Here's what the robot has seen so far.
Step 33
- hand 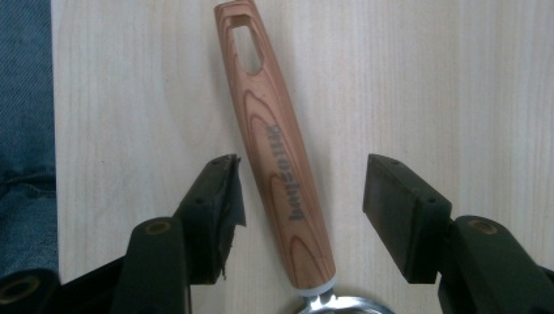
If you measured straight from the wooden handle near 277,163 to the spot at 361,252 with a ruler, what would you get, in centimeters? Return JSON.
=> {"answer_cm": 6.7}
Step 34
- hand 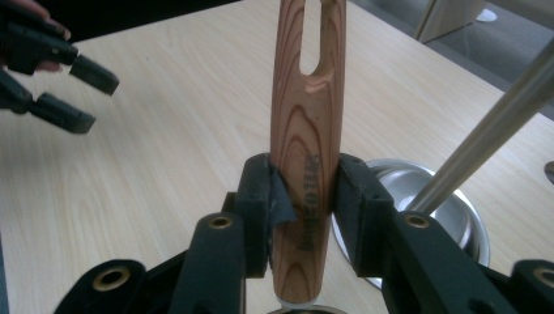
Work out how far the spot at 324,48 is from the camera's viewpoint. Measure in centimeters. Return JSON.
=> {"answer_cm": 8.7}
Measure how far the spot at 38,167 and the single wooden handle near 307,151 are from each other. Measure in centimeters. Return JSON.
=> {"answer_cm": 32.7}
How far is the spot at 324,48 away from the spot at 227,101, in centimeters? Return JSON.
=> {"answer_cm": 28.5}
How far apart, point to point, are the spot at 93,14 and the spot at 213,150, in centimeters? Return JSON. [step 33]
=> {"answer_cm": 8.3}
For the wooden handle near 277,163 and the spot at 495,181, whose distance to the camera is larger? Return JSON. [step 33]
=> {"answer": "spot at 495,181"}
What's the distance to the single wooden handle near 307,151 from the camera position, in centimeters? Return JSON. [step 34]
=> {"answer_cm": 8.9}
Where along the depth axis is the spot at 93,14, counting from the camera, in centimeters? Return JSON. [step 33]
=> {"answer_cm": 12.8}
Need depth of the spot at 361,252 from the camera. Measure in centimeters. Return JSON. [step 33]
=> {"answer_cm": 14.2}
